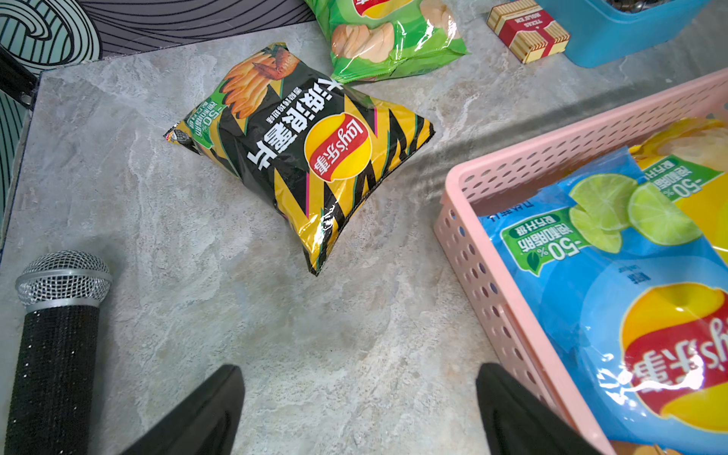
Suppose a half-photo thumbnail must include the part of the shallow pink perforated plastic basket @ 527,166. Which half, right or left, should it show? Answer in JSON.
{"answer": "right"}
Suppose the image were accidentally flipped left-to-right. On which side of centre would the shallow pink perforated plastic basket @ 527,166 then be, left or right? Answer in JSON.
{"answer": "left"}
